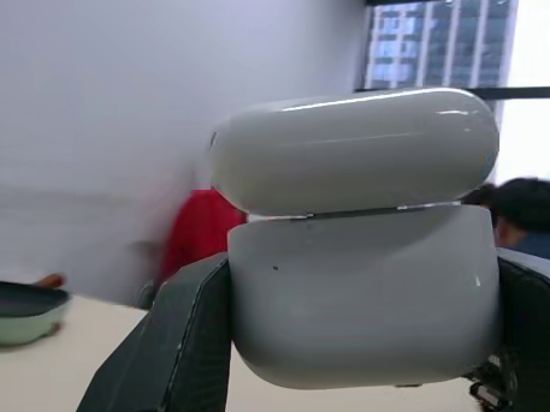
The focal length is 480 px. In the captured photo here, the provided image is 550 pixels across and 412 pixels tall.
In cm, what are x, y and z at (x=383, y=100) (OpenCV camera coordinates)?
(1.8, -1.8, 8.2)

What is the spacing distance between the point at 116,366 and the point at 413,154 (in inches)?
2.21

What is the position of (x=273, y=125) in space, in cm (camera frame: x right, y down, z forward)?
(0.0, -1.4, 8.1)

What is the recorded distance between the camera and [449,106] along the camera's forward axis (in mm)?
80

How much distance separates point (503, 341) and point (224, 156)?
62mm

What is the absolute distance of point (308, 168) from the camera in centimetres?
8.1

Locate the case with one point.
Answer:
(355,236)

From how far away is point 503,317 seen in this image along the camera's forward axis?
8.5cm

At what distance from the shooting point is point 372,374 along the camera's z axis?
0.273 ft

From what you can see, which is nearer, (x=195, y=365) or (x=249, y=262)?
(x=195, y=365)

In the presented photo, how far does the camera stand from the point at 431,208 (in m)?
0.087

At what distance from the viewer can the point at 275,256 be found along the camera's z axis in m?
0.089

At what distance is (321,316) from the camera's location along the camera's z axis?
0.274 ft

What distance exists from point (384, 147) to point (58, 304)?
28.91 inches

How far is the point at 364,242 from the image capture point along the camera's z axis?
0.285 feet
